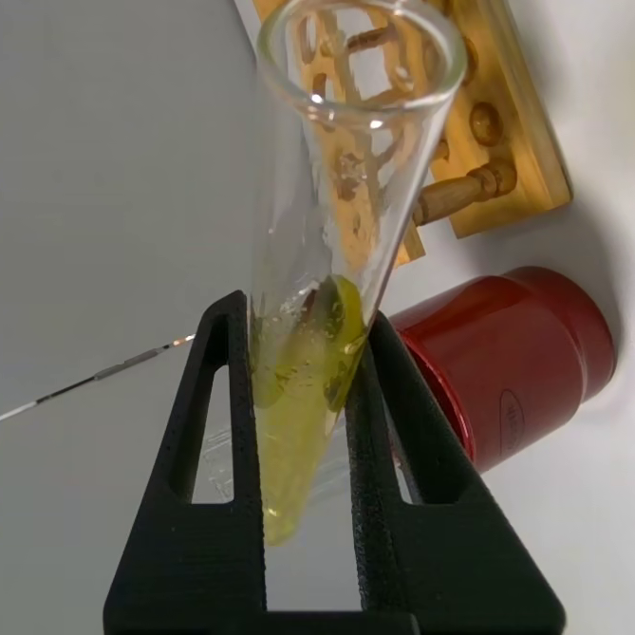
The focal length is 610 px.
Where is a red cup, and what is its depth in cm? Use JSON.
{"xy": [509, 338], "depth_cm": 25.5}
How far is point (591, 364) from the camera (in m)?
0.267
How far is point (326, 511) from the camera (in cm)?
46.6
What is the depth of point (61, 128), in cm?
40.8
